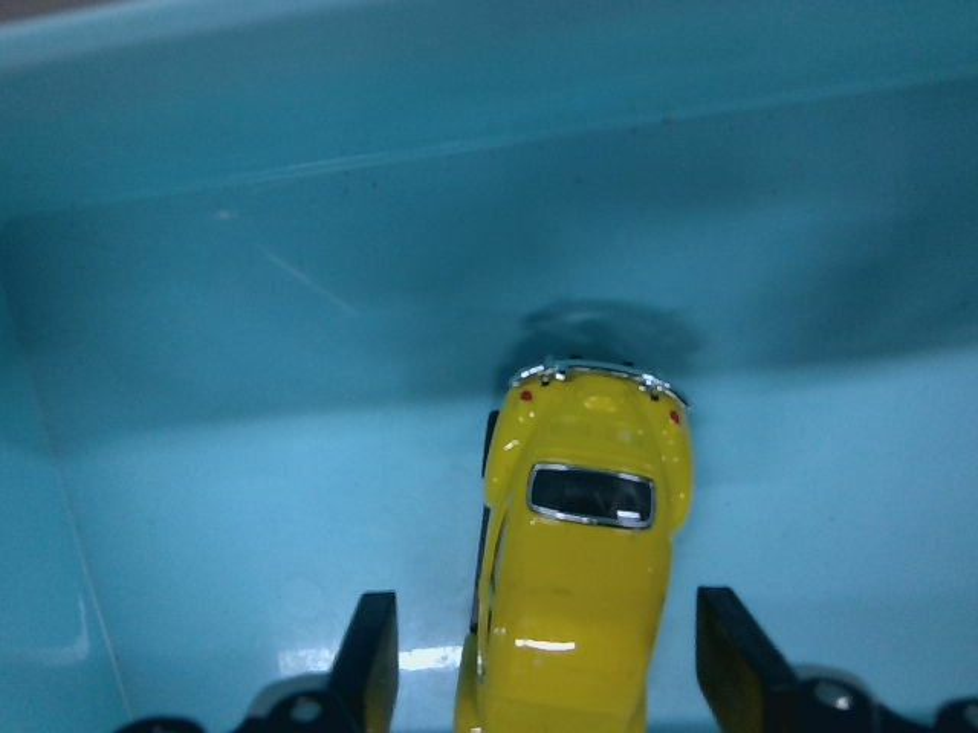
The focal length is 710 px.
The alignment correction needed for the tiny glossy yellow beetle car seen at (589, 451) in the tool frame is 1 cm right and 4 cm up.
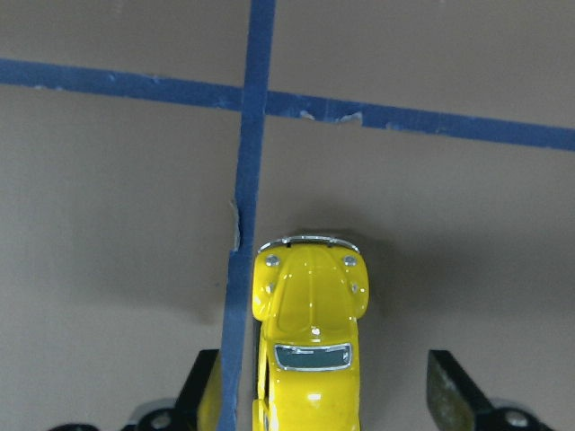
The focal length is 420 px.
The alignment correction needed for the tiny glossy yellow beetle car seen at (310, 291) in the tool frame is 0 cm left and 3 cm up.
